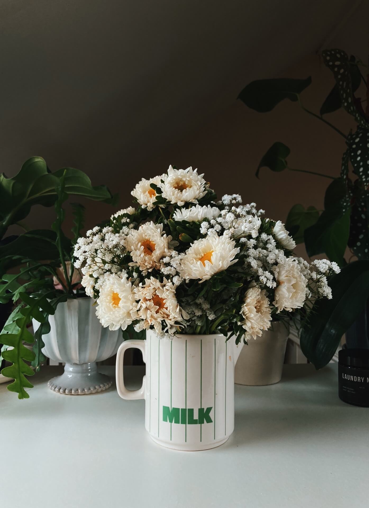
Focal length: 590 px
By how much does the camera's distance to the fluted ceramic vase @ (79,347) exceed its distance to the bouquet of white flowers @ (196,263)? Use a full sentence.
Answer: Measured from the camera, the fluted ceramic vase @ (79,347) sits behind the bouquet of white flowers @ (196,263) by 0.258 m.
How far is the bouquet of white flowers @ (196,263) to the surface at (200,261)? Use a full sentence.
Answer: The distance separating the bouquet of white flowers @ (196,263) and the surface at (200,261) is roughly 0.008 m.
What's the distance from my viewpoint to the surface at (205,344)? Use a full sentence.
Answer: Along the camera's viewing axis, the surface at (205,344) is 0.782 m out.
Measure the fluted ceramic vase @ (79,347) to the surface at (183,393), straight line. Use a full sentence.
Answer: The direct distance between the fluted ceramic vase @ (79,347) and the surface at (183,393) works out to 0.253 m.
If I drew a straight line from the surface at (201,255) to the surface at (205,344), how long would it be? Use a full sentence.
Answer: Between the surface at (201,255) and the surface at (205,344), the distance is 0.133 m.
